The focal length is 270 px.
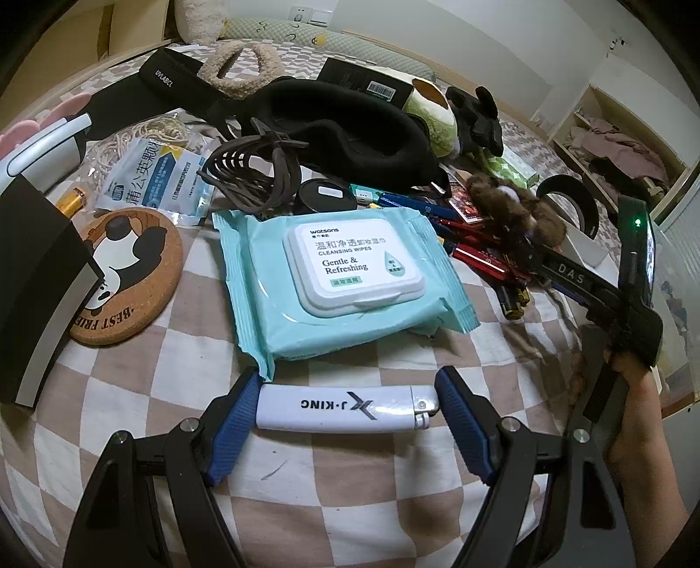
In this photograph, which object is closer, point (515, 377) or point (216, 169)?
point (216, 169)

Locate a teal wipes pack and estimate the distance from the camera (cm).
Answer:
(346,280), 13.2 cm

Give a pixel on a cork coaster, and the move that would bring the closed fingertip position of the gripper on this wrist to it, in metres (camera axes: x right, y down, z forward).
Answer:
(131, 280), offset (-0.118, -0.046, -0.018)

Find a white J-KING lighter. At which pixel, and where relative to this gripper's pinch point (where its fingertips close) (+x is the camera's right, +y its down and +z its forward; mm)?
(346, 406), offset (0, 9, -27)

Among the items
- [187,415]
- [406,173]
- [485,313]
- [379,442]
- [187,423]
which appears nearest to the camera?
[187,423]

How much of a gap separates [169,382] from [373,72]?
31.6 cm

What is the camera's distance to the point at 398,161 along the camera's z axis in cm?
22.3

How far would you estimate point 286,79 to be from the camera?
0.689 ft

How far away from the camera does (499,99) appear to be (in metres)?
0.936

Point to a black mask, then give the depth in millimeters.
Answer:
(350, 127), 221 millimeters

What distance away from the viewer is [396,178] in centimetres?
23.3

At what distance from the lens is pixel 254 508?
83 mm

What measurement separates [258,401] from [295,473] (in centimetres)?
3.7

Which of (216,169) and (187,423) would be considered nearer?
(187,423)

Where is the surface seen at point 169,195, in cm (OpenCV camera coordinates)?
(-12.8, -7.6, 15.2)

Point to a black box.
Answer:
(35, 284)

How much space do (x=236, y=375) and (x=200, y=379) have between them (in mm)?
18

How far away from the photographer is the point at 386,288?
0.137 metres

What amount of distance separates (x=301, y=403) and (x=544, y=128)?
1.852m

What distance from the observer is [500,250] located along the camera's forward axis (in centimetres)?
24.4

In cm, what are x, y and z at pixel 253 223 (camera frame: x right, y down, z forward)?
(-5.2, -4.2, 13.8)

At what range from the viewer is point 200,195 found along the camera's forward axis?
16.7 centimetres
